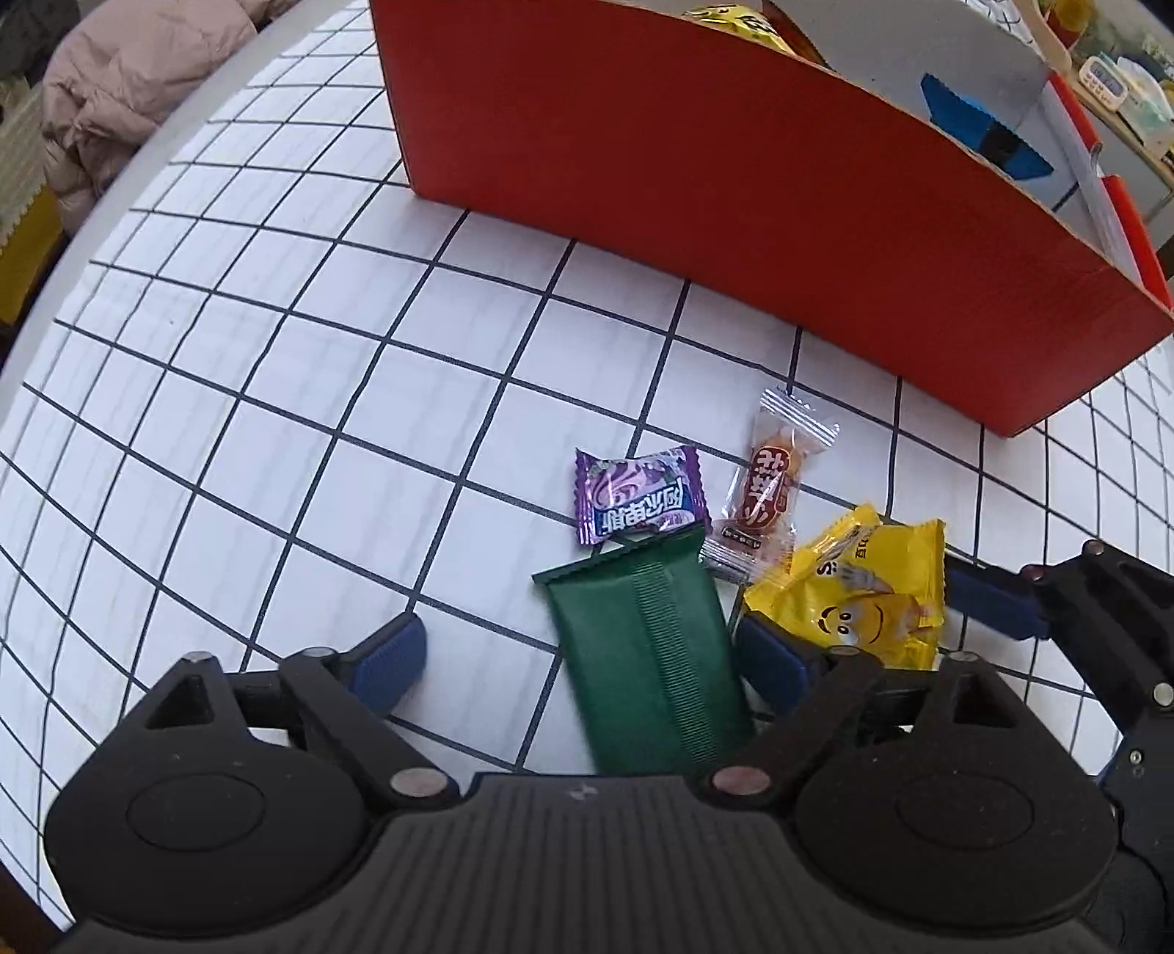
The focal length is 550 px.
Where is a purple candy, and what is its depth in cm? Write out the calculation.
Position in the image: (654, 492)
Edge pixels: (575, 498), (700, 480)
Span in the image = √((700 - 575)² + (498 - 480)²) = 126 px
Actual span ≈ 4.0 cm
Distance = focal length × actual span / span in the image = 550 × 4.0 / 126 = 17.5 cm
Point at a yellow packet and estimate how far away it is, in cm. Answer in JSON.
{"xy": [866, 584], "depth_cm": 13.4}
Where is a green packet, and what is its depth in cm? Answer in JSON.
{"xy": [637, 614], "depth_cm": 15.1}
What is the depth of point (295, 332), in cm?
18.4
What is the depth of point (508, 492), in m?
0.172
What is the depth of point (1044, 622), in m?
0.120
